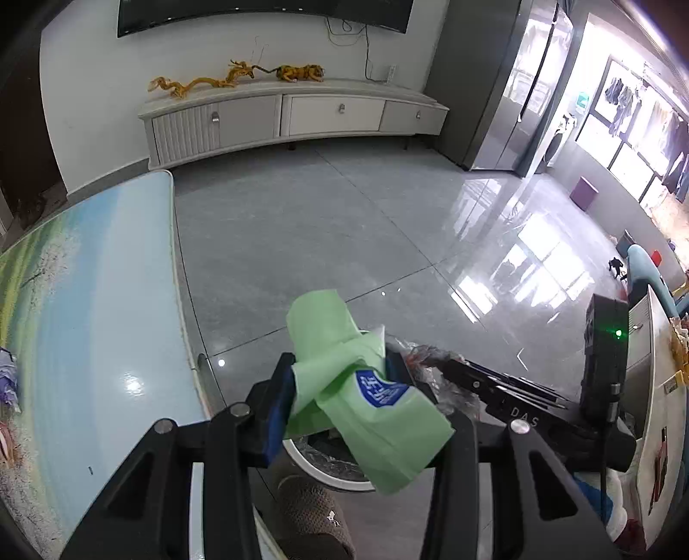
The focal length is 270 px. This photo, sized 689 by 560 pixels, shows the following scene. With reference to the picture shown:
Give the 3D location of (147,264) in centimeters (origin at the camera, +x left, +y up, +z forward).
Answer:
(17.9, 2.4, 19.7)

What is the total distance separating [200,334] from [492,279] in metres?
1.07

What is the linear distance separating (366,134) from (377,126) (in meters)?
0.09

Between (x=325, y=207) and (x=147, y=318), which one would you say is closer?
(x=147, y=318)

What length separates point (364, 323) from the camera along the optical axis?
74.3cm

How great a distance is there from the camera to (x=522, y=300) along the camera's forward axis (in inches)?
36.66

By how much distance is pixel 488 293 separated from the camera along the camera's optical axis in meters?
0.91

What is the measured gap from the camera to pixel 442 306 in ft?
2.72

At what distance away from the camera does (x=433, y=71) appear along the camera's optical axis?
1358 millimetres

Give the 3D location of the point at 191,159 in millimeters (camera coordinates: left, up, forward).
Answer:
(664, 586, 937)

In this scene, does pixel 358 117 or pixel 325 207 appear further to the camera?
pixel 358 117

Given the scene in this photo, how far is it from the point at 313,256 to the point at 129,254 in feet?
2.23

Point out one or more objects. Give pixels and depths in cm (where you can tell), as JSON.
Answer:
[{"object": "table", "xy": [86, 336]}, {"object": "white trash bin", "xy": [318, 467], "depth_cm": 29.5}, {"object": "white TV cabinet", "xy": [293, 116], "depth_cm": 105.2}, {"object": "crumpled light-green wrapper", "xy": [344, 366], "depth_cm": 9.8}]

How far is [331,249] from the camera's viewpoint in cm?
89.7

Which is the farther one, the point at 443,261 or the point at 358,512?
the point at 443,261

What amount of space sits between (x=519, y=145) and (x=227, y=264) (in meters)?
2.31

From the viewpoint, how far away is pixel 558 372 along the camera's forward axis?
0.74 meters

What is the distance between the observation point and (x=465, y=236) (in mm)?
1098
